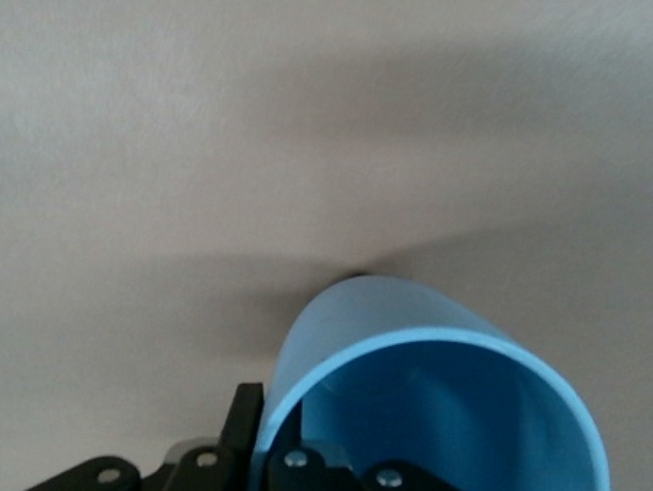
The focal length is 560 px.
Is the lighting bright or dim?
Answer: The lighting is fairly dim, with soft shadows on the surface.
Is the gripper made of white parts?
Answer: No, the gripper parts in view are black with metal screws.
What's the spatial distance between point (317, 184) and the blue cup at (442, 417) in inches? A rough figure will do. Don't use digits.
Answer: Four inches.
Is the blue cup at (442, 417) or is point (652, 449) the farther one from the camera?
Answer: Point (652, 449).
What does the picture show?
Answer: A black gripper with metal screws is at the rim of a blue cup, against a plain greyish surface with soft shadows.
